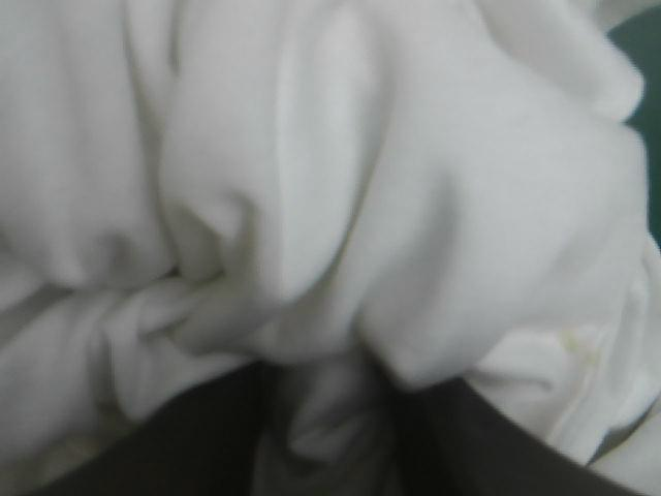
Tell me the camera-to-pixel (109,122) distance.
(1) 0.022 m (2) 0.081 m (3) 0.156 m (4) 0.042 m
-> 2
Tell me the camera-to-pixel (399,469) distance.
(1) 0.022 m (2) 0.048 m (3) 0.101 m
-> 3
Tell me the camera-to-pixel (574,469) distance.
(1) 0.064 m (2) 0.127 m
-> 1
